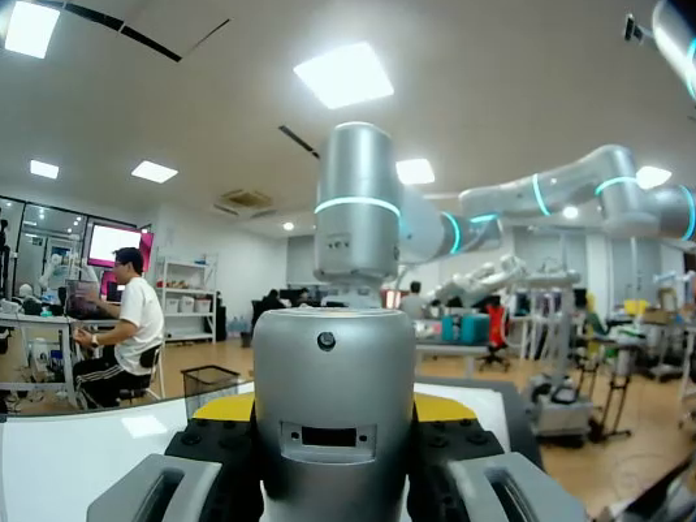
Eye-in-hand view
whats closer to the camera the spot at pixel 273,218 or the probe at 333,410 Pretty sure it's the probe at 333,410.
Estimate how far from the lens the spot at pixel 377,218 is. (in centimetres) 28.5 cm from the camera.
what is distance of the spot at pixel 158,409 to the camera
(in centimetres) I'd say 36.3 cm.
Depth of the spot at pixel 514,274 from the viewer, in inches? The camera is 53.6 in from the spot at pixel 514,274.
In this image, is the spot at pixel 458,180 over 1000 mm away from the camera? yes
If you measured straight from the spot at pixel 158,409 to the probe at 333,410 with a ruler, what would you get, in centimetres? About 51.0 cm apart.
